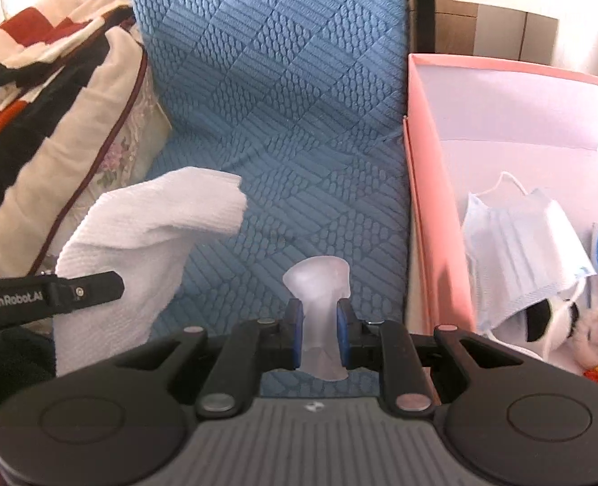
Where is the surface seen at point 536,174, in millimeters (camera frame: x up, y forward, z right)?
(79, 324, 287)

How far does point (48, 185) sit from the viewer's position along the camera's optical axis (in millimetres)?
299

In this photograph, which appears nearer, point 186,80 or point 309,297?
point 309,297

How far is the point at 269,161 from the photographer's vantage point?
0.414m

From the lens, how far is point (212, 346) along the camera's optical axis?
85 millimetres

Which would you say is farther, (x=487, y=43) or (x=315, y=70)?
(x=487, y=43)

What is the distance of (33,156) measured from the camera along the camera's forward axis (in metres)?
0.285

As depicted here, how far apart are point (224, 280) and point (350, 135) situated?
0.242 metres

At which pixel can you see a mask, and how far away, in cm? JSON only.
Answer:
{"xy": [522, 245], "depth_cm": 20.7}

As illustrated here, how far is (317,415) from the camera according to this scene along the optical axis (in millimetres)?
55

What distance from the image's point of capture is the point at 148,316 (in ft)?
0.739

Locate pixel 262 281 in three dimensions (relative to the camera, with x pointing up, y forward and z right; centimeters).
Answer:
(-3.6, 31.2, -3.5)

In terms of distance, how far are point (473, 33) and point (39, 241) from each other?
954 millimetres

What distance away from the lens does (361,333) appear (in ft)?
0.328

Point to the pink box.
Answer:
[428, 201]

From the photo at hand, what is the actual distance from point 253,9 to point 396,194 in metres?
0.278

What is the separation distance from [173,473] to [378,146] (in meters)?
0.400

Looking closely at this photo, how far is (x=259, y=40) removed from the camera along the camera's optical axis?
362mm
